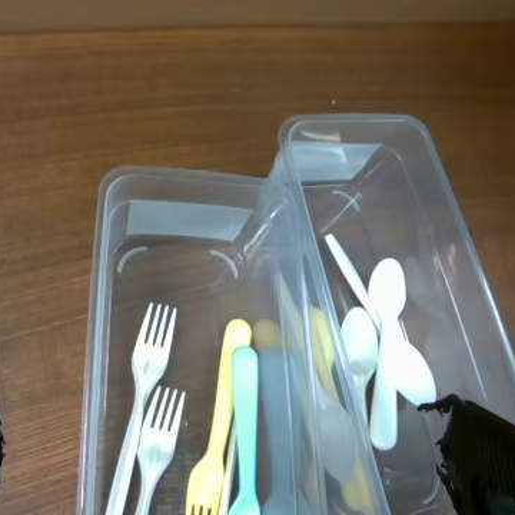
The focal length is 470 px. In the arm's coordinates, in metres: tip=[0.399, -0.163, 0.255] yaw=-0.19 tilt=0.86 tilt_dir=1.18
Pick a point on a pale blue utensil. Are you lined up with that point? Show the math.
Pale blue utensil: at (245, 369)
Spot straight below the gripper: (138, 437)
Offset right in the picture ≈ 0.077 m
Offset up in the picture ≈ 0.050 m
Picture right, in the arm's axes = (cos(yaw), sin(yaw)) = (cos(-0.19), sin(-0.19)) = (0.982, -0.189)
Picture up, in the arm's axes = (-sin(yaw), cos(yaw)) = (0.189, 0.982)
Move = offset right × picture right + offset up × picture up = 0.077 × (0.982, -0.189) + 0.050 × (0.189, 0.982) = (0.085, 0.035) m
Target = tip + move = (0.399, -0.163) + (0.085, 0.035) = (0.484, -0.128) m
Distance to move = √(0.085² + 0.035²) = 0.092 m
Lined up (within 0.02 m)? 0.092 ≥ 0.02, so no
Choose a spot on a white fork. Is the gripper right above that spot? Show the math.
White fork: at (153, 342)
Spot straight below the gripper: (138, 437)
Offset right in the picture ≈ 0.007 m
Offset up in the picture ≈ 0.070 m
Picture right, in the arm's axes = (cos(yaw), sin(yaw)) = (cos(-0.19), sin(-0.19)) = (0.982, -0.189)
Picture up, in the arm's axes = (-sin(yaw), cos(yaw)) = (0.189, 0.982)
Move = offset right × picture right + offset up × picture up = 0.007 × (0.982, -0.189) + 0.070 × (0.189, 0.982) = (0.020, 0.067) m
Target = tip + move = (0.399, -0.163) + (0.020, 0.067) = (0.419, -0.096) m
Distance to move = √(0.020² + 0.067²) = 0.070 m
Lined up (within 0.02 m)? 0.070 ≥ 0.02, so no
